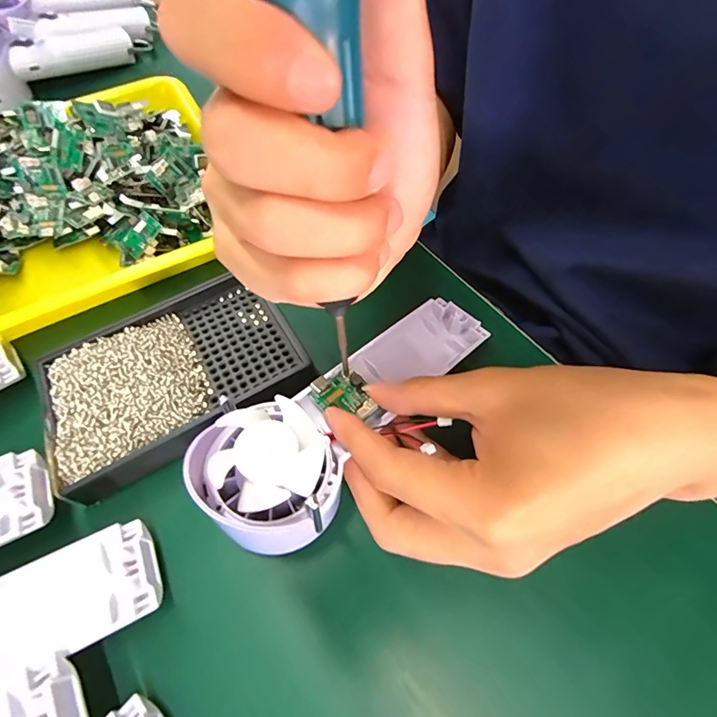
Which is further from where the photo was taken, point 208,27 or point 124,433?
point 124,433

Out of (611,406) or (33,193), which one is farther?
(33,193)

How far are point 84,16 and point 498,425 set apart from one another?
0.61m

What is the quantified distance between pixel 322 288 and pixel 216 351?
13.1 centimetres

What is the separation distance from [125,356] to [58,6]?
492 mm

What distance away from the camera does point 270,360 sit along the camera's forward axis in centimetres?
23.7

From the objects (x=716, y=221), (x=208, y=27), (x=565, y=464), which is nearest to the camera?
(x=208, y=27)

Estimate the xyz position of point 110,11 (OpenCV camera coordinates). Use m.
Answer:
(-0.280, -0.391, 0.457)

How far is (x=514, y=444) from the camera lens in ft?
0.47

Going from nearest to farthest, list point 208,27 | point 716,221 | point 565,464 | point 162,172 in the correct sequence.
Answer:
1. point 208,27
2. point 565,464
3. point 716,221
4. point 162,172

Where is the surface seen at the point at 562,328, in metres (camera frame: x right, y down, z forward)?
(0.148, -0.022, 0.293)

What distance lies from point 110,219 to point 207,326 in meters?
0.12

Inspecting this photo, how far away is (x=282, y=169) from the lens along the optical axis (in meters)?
0.11

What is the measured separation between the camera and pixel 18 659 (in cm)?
16.9

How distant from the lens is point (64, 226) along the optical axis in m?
0.29

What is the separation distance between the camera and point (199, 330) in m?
0.25

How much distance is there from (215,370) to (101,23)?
47.3 cm

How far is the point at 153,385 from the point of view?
0.23 metres

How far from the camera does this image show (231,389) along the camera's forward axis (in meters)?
0.23

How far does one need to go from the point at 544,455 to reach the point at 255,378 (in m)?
0.15

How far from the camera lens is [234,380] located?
0.23 metres

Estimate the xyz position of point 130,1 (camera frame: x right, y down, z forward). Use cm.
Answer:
(-27.5, -43.0, 48.8)

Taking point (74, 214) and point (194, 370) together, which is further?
point (74, 214)
